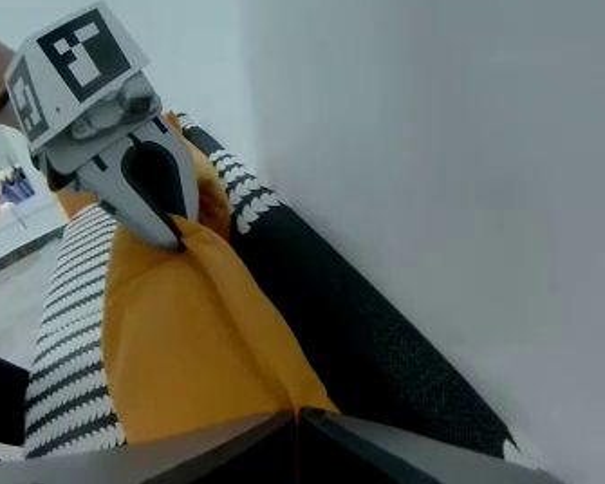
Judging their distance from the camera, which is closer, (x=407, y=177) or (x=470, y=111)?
(x=470, y=111)

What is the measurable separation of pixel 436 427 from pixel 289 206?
31.4cm

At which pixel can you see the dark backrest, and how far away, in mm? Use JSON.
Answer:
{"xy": [374, 329], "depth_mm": 229}

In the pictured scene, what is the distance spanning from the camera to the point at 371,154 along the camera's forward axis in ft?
0.667

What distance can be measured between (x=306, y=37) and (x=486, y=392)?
325 mm

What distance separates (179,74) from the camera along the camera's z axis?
2.904ft

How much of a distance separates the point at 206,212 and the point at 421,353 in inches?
12.41

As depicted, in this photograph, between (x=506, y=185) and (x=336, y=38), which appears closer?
(x=506, y=185)

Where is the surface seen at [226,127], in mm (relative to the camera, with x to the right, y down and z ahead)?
(-159, -245, 552)

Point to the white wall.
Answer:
(537, 78)

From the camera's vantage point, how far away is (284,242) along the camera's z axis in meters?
0.333

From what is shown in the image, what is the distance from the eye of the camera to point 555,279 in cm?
10.5

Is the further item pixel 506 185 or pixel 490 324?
pixel 490 324

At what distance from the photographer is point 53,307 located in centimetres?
63.1

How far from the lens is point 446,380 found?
17.8cm

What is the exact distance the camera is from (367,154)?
207mm

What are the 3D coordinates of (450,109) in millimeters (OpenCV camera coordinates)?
(79, -73, 132)

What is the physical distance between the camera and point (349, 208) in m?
0.255

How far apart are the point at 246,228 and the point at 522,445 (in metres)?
0.384
